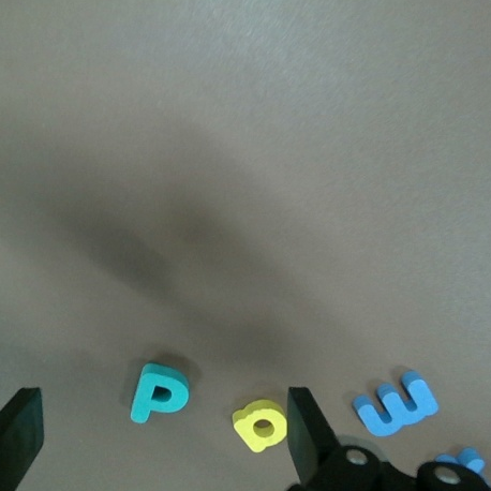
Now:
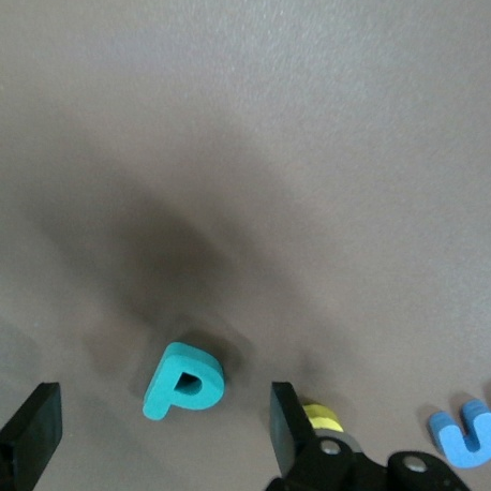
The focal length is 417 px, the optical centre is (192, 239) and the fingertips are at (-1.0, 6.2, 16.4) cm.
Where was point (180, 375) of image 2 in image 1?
[154, 388]
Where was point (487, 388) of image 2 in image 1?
[394, 373]
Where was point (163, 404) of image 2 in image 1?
[145, 410]
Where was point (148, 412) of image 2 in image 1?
[134, 417]
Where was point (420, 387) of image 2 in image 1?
[345, 378]
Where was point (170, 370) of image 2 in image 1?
[147, 384]
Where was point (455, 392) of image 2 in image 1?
[370, 379]
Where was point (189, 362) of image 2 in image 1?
[160, 378]
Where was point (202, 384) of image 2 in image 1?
[171, 393]
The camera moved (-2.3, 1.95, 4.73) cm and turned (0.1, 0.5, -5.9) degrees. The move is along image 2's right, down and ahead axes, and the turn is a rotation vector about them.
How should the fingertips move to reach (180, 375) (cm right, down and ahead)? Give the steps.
Match in image 1: (154, 388)
Lens distortion: small
Corrected for the turn = (154, 388) rotated by (-0.1, -0.5, 5.9) degrees = (135, 384)
Disparity in x = 135 - 180 = -45 px
Pixels from centre = 135 - 192 = -57 px
Depth = (focal length * move right - pixels from centre * move ahead) / disparity = (417 * (-2.3) - (-57) * 4.73) / (-45) = (-959.1 - (-269.61)) / (-45) = -689.49 / (-45) = 15.3 cm
Right of the camera = (x - centre x) * depth / focal length = (180 - 192) * 15.3 / 417 = -0.4 cm
Down from the camera = (y - centre y) * depth / focal length = (375 - 239) * 15.3 / 417 = 5.0 cm
Offset = (right, down, depth) - fingertips = (-0.4, 5.0, 15.3) - (-1.0, 6.2, 16.4) = (0.6, -1.2, -1.1) cm
Between the fingers? maybe
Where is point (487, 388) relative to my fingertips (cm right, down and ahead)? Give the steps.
Match in image 1: (394, 373)
Lens distortion: small
Corrected for the turn = (394, 373) rotated by (-0.1, -0.5, 5.9) degrees = (375, 393)
Disparity in x = 375 - 487 = -112 px
Pixels from centre = 375 - 192 = 183 px
Depth = (focal length * move right - pixels from centre * move ahead) / disparity = (417 * (-2.3) - 183 * 4.73) / (-112) = (-959.1 - 865.59) / (-112) = -1824.69 / (-112) = 16.3 cm
Right of the camera ≈ 11.7 cm
Down from the camera ≈ 5.9 cm
Offset = (right, down, depth) - fingertips = (11.7, 5.9, 16.3) - (-1.0, 6.2, 16.4) = (12.7, -0.3, -0.1) cm
Between the fingers? no
